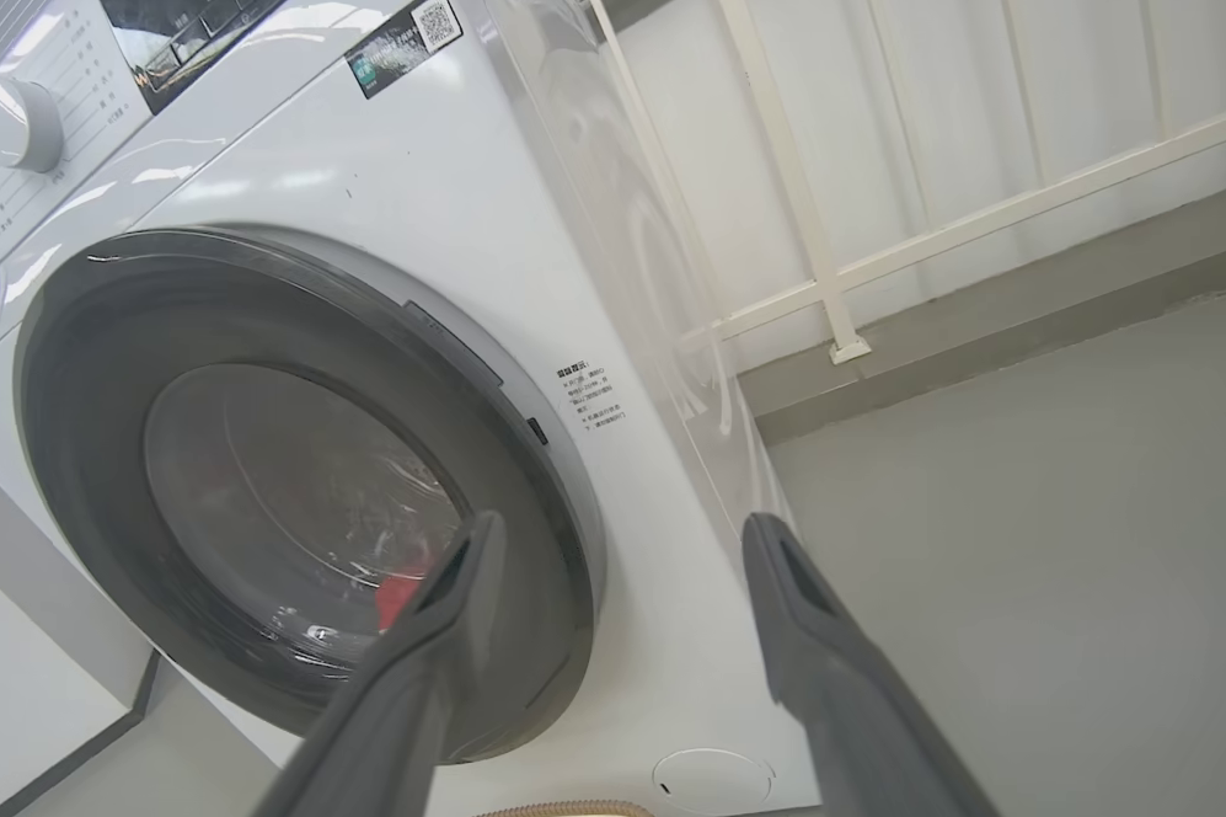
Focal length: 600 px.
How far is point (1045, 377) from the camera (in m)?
1.004
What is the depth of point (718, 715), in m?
0.517
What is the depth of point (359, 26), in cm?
31.0
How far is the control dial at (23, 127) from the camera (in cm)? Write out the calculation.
Actual size ≈ 5.3 cm
Opposite edges: (22, 80), (25, 170)
Apparent size = √((25 - 22)² + (170 - 80)²) = 90 px
Depth = focal length × actual size / apparent size = 600 × 5.3 / 90 = 35.3 cm
